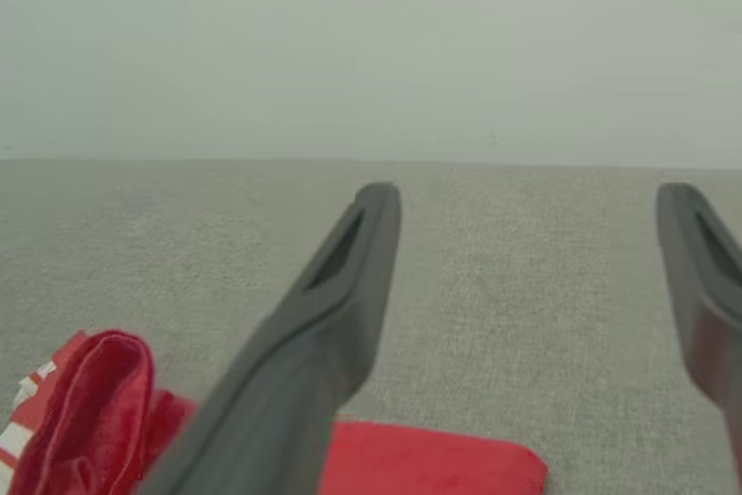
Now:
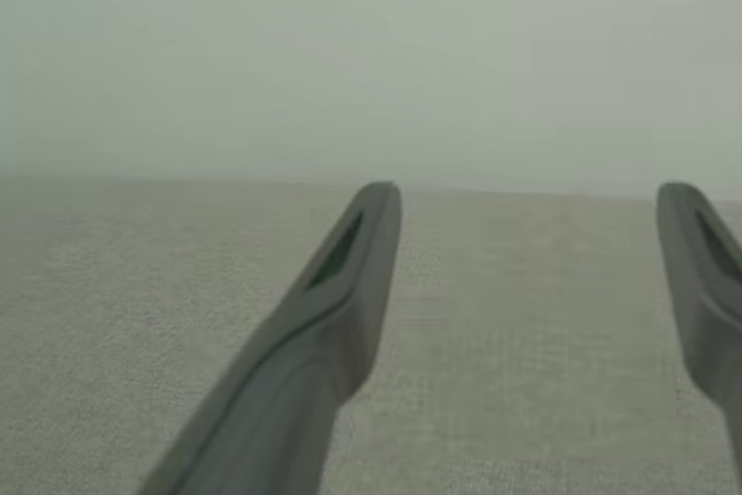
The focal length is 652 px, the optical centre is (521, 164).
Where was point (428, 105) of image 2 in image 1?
[468, 87]
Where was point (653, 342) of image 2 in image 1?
hidden
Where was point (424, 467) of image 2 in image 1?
[493, 400]
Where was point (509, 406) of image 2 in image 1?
[569, 347]
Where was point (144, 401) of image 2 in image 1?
[229, 347]
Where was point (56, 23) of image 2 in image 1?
[112, 16]
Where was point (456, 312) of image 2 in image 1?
[512, 267]
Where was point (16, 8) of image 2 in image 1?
[74, 3]
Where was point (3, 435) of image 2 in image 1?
hidden
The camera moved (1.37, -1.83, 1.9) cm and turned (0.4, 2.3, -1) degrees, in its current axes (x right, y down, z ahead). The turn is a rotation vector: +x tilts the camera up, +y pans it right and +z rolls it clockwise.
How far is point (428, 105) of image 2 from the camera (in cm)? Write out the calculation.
Same point in image 1: (468, 87)
Lens distortion: small
Corrected for the turn = (468, 87) rotated by (-0.4, -2.3, 1) degrees = (443, 90)
Parallax in x = 443 − 428 = 15 px
Pixels from centre = 443 − 521 = -78 px
Depth = (focal length × move right − pixels from centre × move ahead) / parallax = (652 × 1.37 − (-78) × 1.9) / 15 = (893.24 − (-148.2)) / 15 = 1041.44 / 15 = 69.4 cm
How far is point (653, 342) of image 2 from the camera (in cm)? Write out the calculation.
Same point in image 1: hidden, so can't triangulate
Estimated depth ≈ 32.5 cm
